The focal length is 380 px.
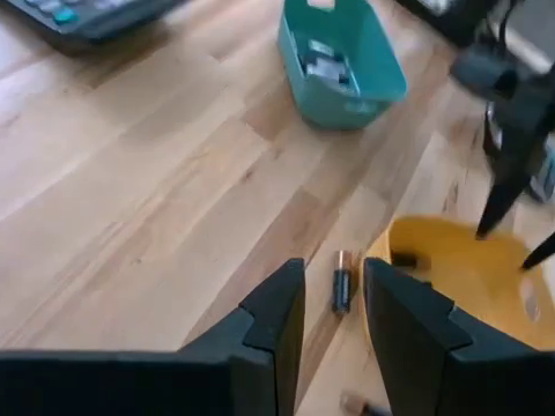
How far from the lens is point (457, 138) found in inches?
17.39

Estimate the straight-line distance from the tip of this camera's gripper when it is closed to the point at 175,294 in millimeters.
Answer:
175

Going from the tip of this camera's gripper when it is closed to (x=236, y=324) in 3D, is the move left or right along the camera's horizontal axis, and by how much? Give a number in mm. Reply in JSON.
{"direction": "left", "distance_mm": 25}

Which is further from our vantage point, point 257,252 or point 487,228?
point 257,252

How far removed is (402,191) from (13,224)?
0.32 meters

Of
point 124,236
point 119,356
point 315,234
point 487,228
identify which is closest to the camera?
point 119,356

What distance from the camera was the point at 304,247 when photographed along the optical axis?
0.30 m

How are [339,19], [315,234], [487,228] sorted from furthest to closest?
1. [339,19]
2. [315,234]
3. [487,228]

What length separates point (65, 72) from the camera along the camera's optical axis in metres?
0.31

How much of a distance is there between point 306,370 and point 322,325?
3.4 cm

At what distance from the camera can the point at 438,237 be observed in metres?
0.31

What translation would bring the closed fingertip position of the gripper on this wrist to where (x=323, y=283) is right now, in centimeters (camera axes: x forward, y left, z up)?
(18.6, -1.8, -4.0)

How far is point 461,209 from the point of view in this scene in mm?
386

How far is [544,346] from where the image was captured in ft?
0.91

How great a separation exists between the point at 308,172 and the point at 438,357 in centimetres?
28.7

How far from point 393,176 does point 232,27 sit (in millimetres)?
231

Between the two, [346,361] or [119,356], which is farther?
[346,361]

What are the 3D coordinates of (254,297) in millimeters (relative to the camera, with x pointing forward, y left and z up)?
(78, 5, -19)

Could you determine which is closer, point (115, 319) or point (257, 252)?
point (115, 319)

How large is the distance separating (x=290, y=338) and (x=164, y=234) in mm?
218

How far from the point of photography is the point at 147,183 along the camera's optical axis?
287 millimetres

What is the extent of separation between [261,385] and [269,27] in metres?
0.44

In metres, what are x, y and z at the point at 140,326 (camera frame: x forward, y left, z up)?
(0.240, 0.085, -0.074)

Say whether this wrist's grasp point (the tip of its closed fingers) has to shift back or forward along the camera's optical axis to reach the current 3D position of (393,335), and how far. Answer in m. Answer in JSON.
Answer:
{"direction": "back", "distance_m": 0.029}

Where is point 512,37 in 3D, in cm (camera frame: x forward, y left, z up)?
(62.8, -41.5, 30.1)

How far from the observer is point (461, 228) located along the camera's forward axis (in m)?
0.30

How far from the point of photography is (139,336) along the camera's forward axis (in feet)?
0.78
